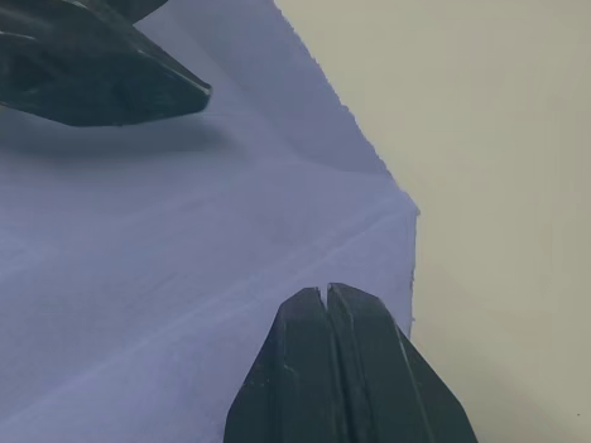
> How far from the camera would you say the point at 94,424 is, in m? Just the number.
0.087
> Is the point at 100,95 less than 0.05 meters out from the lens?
No.
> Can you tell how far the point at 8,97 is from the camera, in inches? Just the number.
4.1
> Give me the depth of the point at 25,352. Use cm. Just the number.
9.5
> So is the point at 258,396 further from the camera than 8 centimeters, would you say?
No.
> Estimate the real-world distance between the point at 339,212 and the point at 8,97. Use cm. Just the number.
8.0
